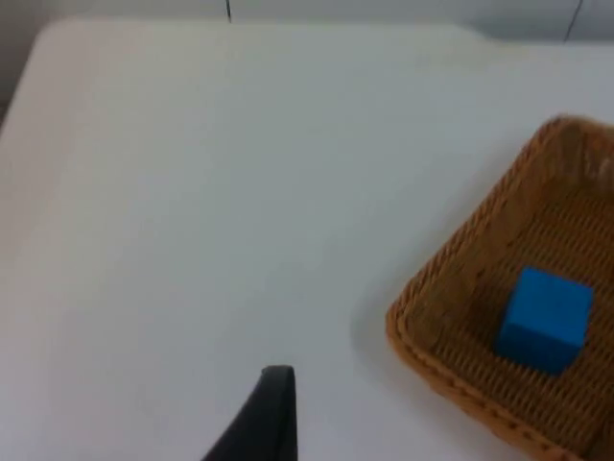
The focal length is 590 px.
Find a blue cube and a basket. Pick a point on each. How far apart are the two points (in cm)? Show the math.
Blue cube: at (545, 319), depth ~ 40.8 cm
Basket: at (422, 287), depth ~ 42.7 cm
Gap across the image ~ 8.3 cm
Depth gap = 42.7 - 40.8 = 1.9 cm
Distance = sqrt(gap across the image**2 + depth gap**2) = sqrt(8.3**2 + 1.9**2) = 8.5 cm
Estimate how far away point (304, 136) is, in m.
0.60
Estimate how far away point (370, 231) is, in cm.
53.1
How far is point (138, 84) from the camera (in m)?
0.64
